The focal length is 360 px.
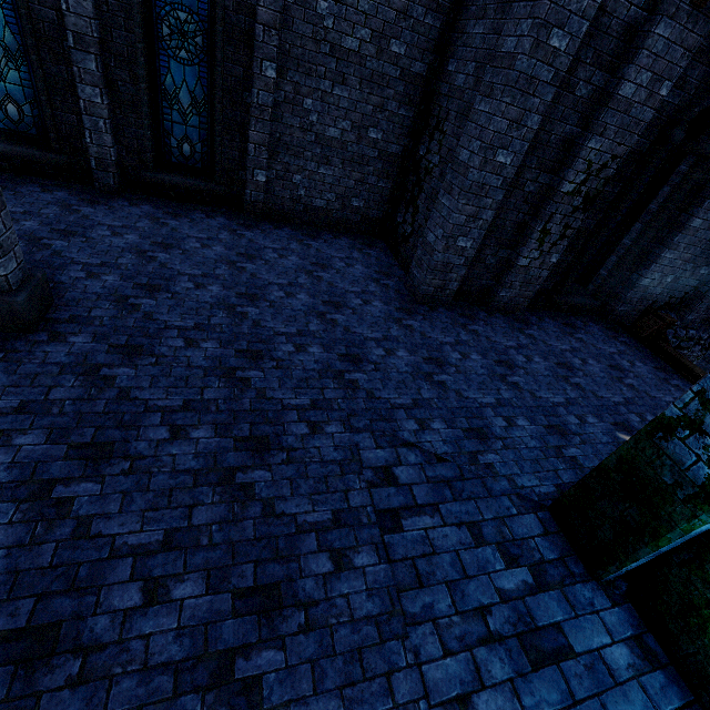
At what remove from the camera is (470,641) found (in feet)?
10.0

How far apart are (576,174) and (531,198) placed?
757 mm

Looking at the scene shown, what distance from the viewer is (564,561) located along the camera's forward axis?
12.6 feet

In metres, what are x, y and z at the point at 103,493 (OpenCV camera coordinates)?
(-2.24, 1.23, 3.17)

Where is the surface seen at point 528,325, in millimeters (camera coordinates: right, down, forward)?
(3947, -668, 8070)

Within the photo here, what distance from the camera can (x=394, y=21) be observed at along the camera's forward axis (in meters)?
6.90

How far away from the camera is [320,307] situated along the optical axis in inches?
251

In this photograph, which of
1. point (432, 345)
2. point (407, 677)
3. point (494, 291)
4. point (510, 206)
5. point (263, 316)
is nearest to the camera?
point (407, 677)

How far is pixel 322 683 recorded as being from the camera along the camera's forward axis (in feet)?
8.47

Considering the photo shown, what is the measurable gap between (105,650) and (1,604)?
0.81 metres

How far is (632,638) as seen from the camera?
11.3ft

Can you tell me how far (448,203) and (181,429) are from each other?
18.7 feet

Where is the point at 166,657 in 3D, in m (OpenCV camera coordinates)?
(-1.31, 2.11, 2.48)

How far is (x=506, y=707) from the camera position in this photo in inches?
109

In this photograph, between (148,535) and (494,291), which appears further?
(494,291)

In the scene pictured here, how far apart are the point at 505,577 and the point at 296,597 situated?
2088 millimetres

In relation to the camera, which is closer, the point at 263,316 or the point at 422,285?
the point at 263,316

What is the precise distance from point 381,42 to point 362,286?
4818 millimetres

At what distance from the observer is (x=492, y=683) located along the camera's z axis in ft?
9.38

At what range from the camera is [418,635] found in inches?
117

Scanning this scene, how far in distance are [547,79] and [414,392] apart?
5.00 metres

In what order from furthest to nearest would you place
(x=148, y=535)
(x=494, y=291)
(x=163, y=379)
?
(x=494, y=291) > (x=163, y=379) > (x=148, y=535)

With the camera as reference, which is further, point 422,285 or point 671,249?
point 671,249
